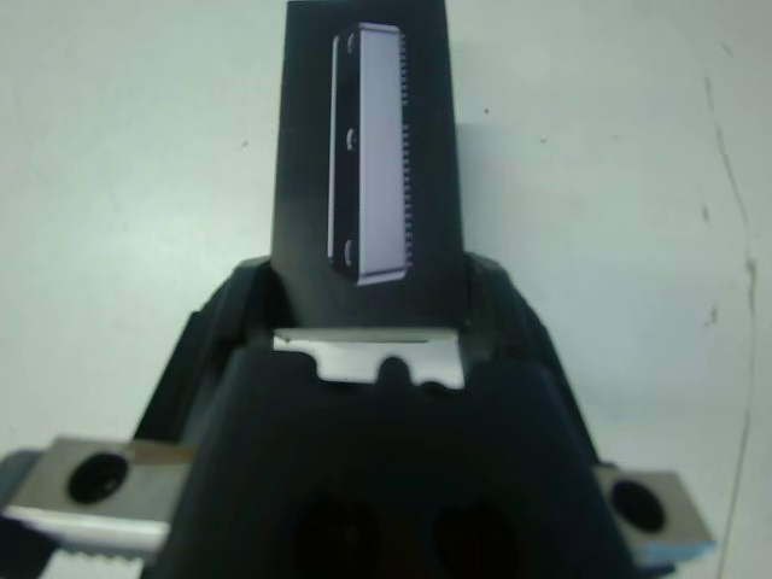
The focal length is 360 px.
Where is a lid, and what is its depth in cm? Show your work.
Location: (369, 158)
Endpoints: (276, 174), (456, 168)
Apparent span = √((456 - 276)² + (174 - 168)²) = 180 px
Real span ≈ 5.3 cm
Distance = focal length · real span / apparent span = 360 · 5.3 / 180 = 10.6 cm
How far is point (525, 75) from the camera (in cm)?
17.8
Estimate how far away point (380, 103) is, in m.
0.107
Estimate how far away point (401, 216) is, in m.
0.101
